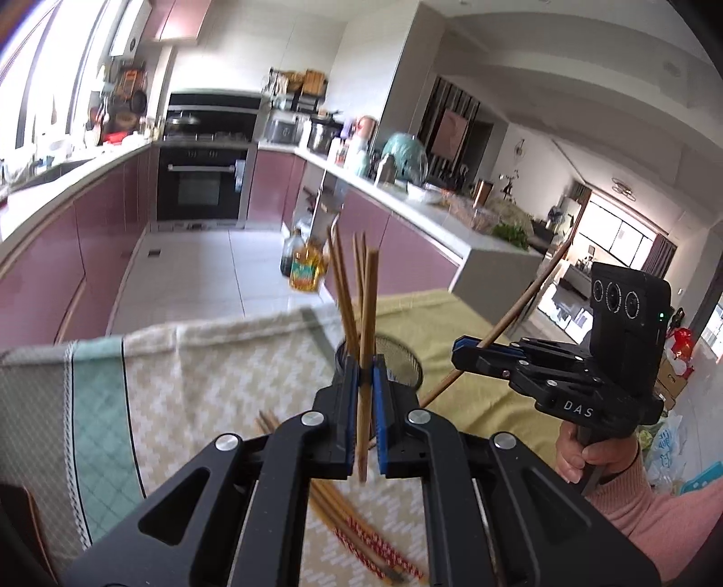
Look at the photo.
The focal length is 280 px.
Is the spot at pixel (301, 112) less than 1 m from the camera?
[1] Yes
[2] No
[2] No
The spot at pixel (431, 135) and the spot at pixel (301, 112): distance?
[1] 1.80 m
[2] 3.56 m
[3] 7.06 m
[1] 1.80 m
Please estimate how far the spot at pixel (182, 359) lies from the spot at pixel (217, 308).
[1] 0.71 m
[2] 0.21 m
[3] 1.30 m
[4] 0.39 m
[3] 1.30 m
Say the depth of the spot at pixel (466, 172).
[1] 10.29 m
[2] 20.34 m
[3] 5.21 m
[4] 2.63 m
[4] 2.63 m
